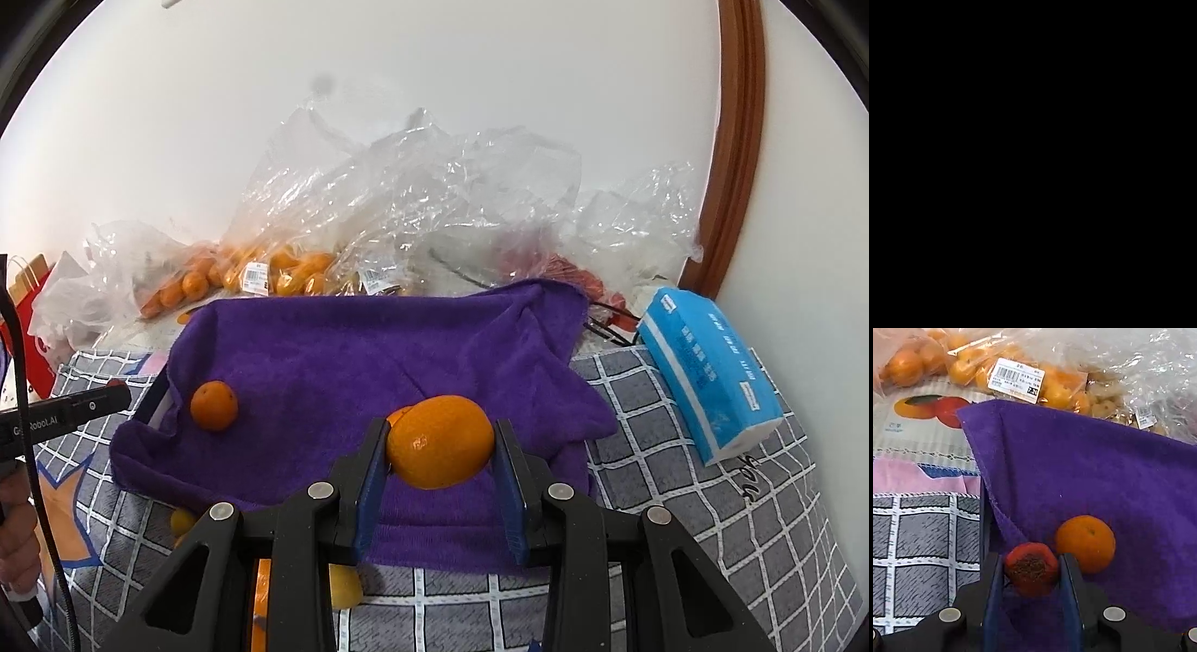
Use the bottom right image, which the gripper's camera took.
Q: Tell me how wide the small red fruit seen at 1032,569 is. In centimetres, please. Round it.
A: 2 centimetres or so.
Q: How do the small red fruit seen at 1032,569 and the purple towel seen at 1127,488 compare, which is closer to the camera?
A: The small red fruit sits closer.
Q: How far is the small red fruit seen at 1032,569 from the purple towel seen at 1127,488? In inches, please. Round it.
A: It comes to 7 inches.
